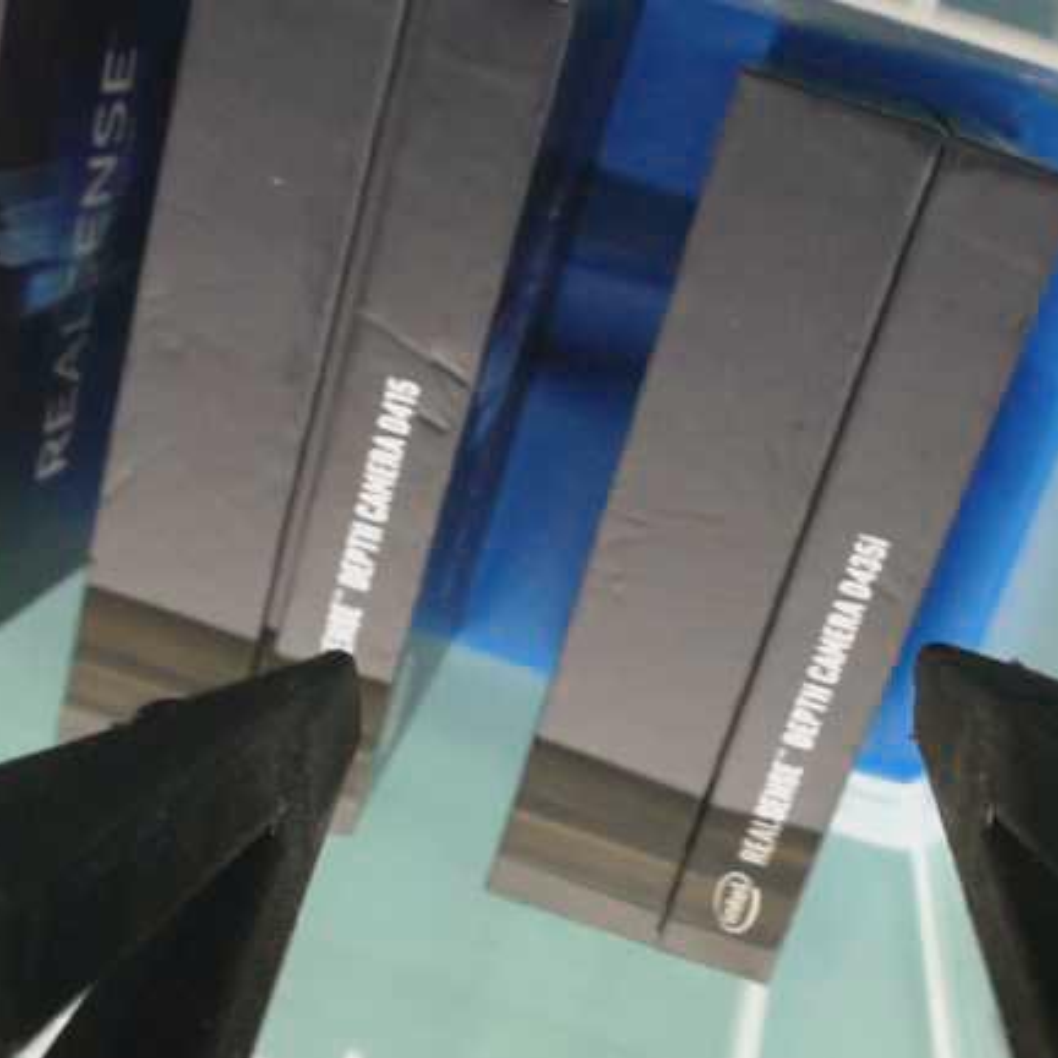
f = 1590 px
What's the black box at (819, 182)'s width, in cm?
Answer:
3.0
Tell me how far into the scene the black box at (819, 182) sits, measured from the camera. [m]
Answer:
0.232
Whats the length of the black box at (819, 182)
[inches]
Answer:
5.7
